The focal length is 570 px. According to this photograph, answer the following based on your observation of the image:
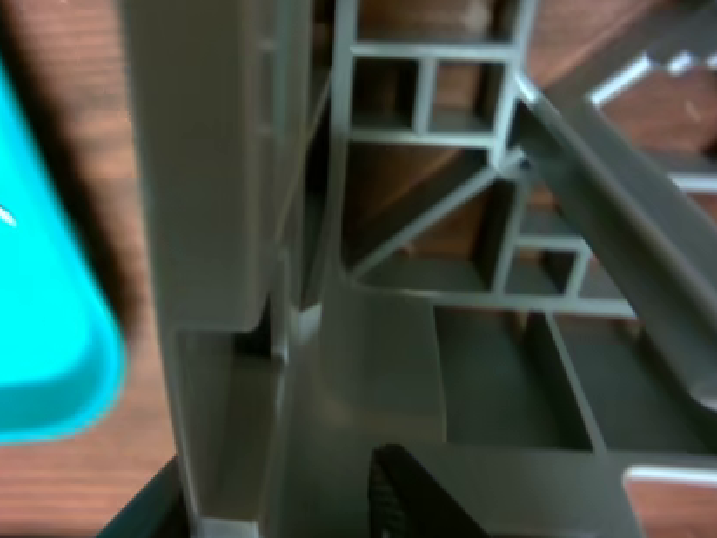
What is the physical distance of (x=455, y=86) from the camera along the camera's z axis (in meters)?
0.143

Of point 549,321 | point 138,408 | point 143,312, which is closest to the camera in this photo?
point 549,321

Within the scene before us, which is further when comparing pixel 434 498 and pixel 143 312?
pixel 143 312

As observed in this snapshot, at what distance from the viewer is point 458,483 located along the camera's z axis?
10.7 centimetres

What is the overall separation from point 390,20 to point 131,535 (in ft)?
0.385

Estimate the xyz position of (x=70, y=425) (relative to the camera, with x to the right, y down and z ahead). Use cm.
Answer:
(-10.0, 5.4, 18.5)

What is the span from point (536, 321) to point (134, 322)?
123 mm

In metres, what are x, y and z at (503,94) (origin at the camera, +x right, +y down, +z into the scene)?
(0.034, -0.041, 0.137)

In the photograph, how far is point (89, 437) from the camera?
21.1cm

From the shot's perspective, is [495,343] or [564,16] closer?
[564,16]

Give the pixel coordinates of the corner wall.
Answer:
[230, 216]

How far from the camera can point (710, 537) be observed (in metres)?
0.231

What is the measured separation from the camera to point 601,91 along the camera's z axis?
0.135 meters

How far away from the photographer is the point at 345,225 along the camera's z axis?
15.9 cm

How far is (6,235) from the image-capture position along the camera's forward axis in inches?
6.34

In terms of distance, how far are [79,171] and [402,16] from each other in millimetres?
96

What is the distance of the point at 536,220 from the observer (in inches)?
6.15

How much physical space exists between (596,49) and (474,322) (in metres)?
0.073
